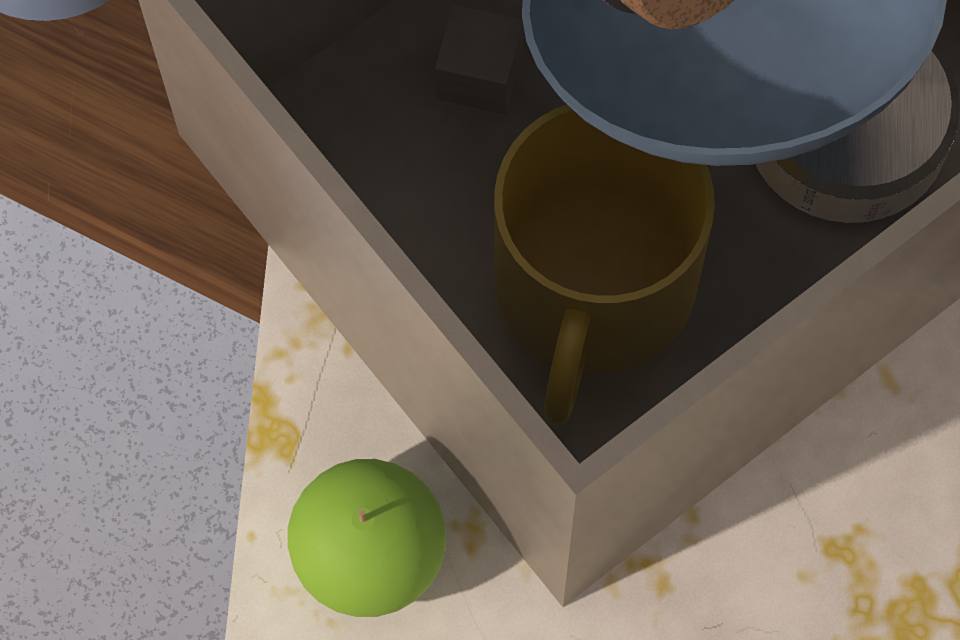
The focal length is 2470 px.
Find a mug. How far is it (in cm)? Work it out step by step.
Location: (595, 245)
Edges: (494, 250), (695, 295)
Apparent size = √((695 − 494)² + (295 − 250)²) = 206 px
True size ≈ 8.4 cm
Distance from the camera = focal length × true size ÷ apparent size = 2470 × 8.4 ÷ 206 = 100.7 cm
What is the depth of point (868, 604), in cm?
97.8
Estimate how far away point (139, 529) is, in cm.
192.4
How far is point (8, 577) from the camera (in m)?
1.912
